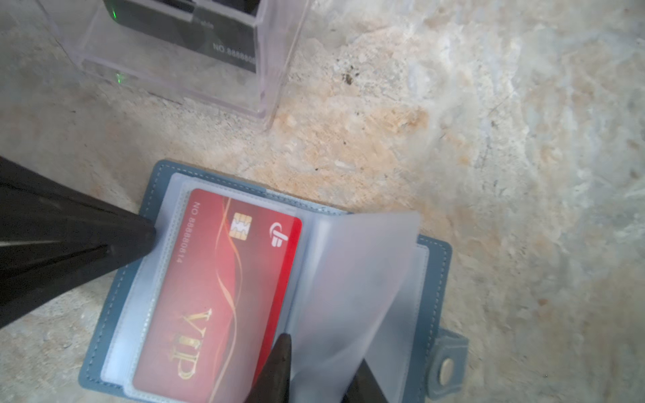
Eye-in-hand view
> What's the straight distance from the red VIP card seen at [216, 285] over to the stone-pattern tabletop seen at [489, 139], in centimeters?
17 cm
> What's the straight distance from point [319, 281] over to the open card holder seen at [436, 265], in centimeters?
6 cm
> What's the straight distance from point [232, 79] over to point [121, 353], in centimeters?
14 cm
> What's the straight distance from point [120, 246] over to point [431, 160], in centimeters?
16 cm
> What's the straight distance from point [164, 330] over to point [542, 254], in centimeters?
20 cm
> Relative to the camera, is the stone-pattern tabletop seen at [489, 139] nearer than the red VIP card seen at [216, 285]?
no
